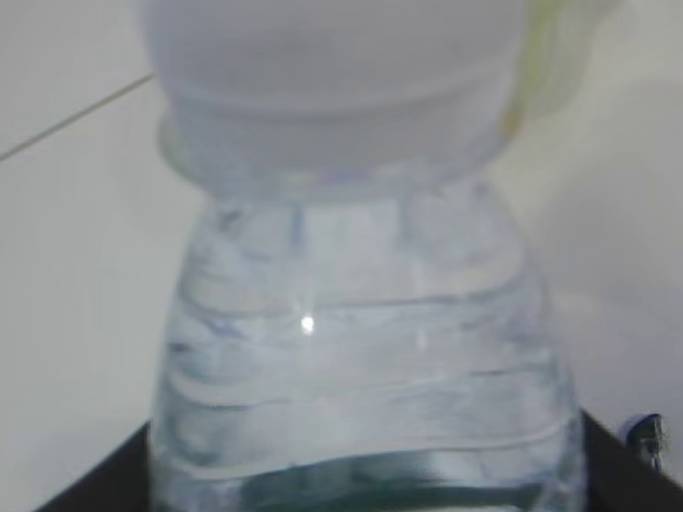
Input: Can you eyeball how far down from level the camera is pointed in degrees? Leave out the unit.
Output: 56
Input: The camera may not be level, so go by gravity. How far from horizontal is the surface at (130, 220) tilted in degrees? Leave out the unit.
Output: 0
